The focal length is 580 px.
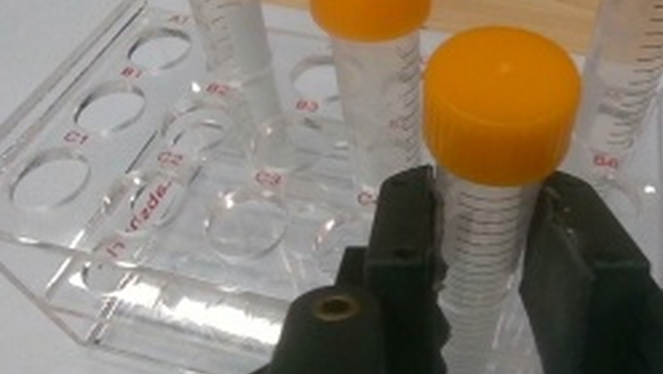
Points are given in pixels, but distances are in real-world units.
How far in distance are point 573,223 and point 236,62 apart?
0.334 feet

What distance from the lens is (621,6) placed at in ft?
0.33

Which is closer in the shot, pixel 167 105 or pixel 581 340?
pixel 581 340

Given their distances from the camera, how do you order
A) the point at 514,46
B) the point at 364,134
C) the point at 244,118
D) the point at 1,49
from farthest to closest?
the point at 1,49
the point at 244,118
the point at 364,134
the point at 514,46

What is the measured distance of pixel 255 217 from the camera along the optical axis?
13.0cm

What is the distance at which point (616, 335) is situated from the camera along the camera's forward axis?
0.07 m

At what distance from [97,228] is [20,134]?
0.04m

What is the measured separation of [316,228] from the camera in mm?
126

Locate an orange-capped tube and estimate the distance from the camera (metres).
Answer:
(495, 180), 0.063 metres

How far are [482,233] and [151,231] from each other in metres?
0.08

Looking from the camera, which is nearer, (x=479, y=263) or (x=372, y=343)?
(x=372, y=343)

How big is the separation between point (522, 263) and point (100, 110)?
0.11 metres

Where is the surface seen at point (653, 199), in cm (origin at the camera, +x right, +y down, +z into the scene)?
(6.9, 0.3, 11.6)

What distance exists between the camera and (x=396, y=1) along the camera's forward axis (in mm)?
91

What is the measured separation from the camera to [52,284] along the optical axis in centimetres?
20.6

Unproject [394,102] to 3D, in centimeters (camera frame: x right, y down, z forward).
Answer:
(1.2, -1.6, 11.1)

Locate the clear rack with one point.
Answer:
(60, 249)

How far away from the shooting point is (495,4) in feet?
1.03

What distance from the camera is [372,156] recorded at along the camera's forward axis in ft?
0.41
